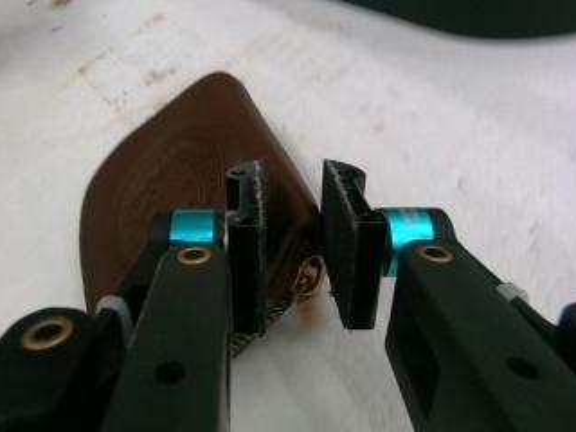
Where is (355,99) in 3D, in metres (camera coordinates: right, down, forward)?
(0.031, -0.055, 0.186)

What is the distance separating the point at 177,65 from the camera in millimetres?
242

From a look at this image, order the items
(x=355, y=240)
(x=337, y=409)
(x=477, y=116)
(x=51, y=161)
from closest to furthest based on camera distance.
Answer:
(x=355, y=240), (x=337, y=409), (x=477, y=116), (x=51, y=161)

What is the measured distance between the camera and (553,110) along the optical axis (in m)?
0.157

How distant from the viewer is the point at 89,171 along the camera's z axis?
8.14 inches

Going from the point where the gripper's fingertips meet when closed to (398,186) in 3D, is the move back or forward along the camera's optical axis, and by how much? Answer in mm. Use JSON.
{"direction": "forward", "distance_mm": 42}

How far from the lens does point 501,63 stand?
0.176 meters

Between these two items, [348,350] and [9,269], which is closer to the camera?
[348,350]

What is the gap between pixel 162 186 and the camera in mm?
168

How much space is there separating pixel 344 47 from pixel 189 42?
4.22 inches

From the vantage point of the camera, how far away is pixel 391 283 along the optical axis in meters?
0.125

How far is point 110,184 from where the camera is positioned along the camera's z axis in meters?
0.187

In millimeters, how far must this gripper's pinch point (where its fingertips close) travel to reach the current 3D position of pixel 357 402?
53

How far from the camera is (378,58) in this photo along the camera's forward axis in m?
0.199

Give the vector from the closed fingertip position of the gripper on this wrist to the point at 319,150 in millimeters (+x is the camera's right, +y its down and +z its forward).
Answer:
(13, -35, 62)

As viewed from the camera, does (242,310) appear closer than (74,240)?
Yes

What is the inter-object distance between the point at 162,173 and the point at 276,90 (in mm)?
76

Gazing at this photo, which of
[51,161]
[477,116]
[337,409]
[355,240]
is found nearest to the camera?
[355,240]

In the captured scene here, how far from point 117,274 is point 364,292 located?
109 millimetres

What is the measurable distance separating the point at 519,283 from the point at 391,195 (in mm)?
51

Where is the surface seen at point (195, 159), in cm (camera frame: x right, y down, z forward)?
(-3.9, -2.4, 16.3)

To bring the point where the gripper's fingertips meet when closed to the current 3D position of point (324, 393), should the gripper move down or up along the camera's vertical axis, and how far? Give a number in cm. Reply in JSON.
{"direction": "down", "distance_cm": 4.8}

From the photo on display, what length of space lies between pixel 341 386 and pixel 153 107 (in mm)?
182

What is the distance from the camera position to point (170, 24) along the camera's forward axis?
27.5cm

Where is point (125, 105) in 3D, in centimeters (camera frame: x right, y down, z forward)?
(-10.0, -6.8, 23.3)

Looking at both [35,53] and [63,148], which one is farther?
[35,53]
